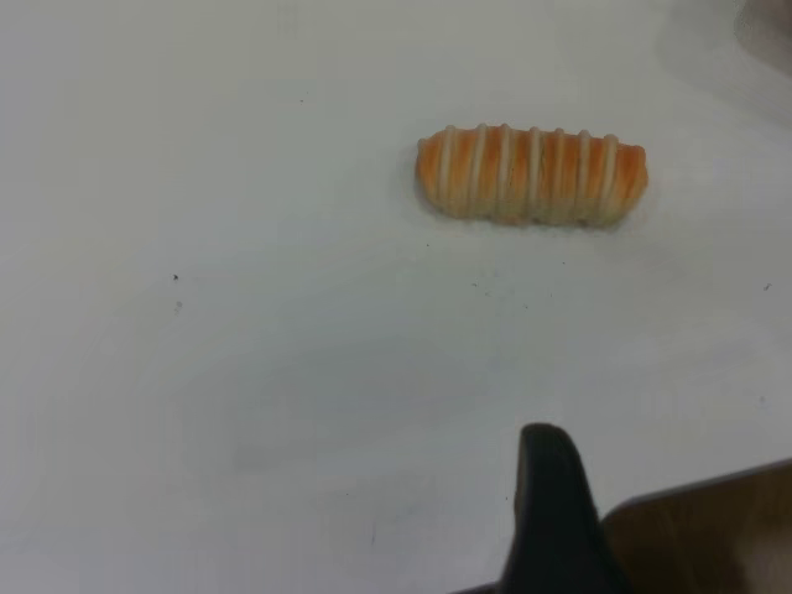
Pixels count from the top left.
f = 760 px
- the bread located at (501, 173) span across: 2.2 inches.
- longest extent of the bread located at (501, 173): 5.4 inches.
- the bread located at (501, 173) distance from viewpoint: 17.4 inches.
